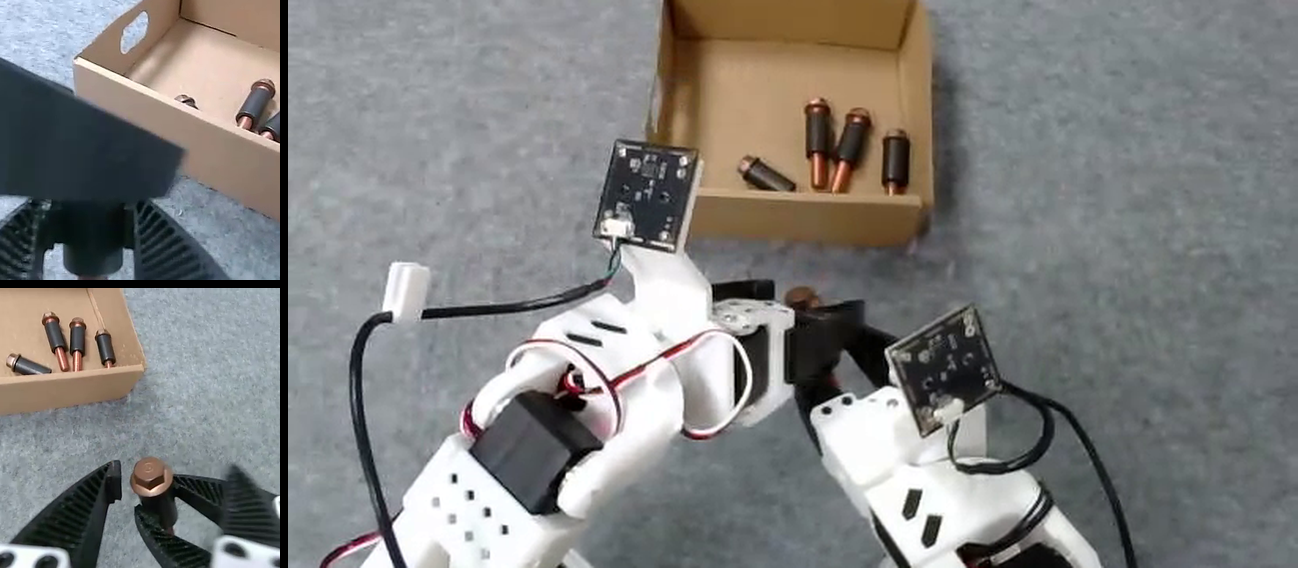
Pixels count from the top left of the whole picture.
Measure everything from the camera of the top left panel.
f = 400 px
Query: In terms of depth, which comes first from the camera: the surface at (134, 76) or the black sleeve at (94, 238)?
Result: black sleeve at (94, 238)
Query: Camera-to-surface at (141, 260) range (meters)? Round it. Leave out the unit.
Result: 0.10
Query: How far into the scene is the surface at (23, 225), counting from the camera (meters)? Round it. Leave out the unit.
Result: 0.11
